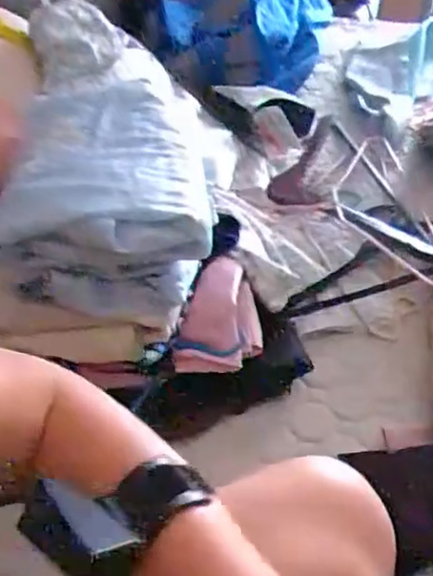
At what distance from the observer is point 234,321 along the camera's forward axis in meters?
0.72

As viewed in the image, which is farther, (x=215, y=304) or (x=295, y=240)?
(x=295, y=240)

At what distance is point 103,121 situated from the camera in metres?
0.71

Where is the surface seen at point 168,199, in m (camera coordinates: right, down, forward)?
(-0.044, -0.080, 0.620)

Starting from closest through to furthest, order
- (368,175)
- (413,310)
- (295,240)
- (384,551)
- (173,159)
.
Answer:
(384,551) < (173,159) < (413,310) < (295,240) < (368,175)

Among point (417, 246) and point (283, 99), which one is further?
point (283, 99)

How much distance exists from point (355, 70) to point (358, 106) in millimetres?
206

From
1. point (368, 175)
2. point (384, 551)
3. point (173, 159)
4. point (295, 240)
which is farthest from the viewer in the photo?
point (368, 175)

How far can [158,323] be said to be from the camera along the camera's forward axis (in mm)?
659

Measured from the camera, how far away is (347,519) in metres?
0.51

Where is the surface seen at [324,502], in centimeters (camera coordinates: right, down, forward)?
(8.4, 16.7, 52.2)

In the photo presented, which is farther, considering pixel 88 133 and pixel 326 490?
pixel 88 133

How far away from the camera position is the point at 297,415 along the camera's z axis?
0.72 metres

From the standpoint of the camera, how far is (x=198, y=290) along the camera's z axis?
2.410 feet

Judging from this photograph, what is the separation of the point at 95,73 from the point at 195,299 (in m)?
0.32

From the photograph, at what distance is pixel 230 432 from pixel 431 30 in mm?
909

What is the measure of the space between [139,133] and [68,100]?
11.8cm

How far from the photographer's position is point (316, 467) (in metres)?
0.55

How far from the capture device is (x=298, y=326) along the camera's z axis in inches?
31.14

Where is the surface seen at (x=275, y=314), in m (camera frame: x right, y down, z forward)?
(0.068, 0.030, 0.782)

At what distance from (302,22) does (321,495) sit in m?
0.95

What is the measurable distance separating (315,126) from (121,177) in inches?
22.37

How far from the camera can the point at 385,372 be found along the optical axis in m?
0.77
